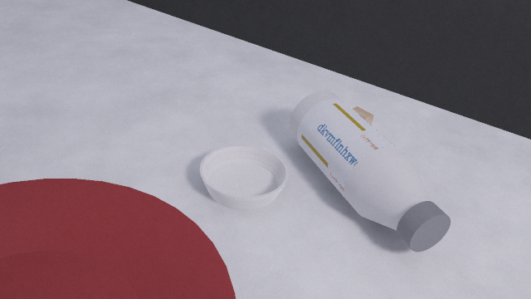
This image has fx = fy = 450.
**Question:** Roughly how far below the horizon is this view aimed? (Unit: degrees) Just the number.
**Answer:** 34

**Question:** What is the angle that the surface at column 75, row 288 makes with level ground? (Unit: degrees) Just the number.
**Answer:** 0

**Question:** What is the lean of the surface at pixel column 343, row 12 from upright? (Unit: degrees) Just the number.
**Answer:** 0

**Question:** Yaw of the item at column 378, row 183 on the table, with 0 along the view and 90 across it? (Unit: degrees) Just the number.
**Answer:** 27

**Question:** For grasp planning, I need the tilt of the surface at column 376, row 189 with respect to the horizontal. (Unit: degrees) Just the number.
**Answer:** 62

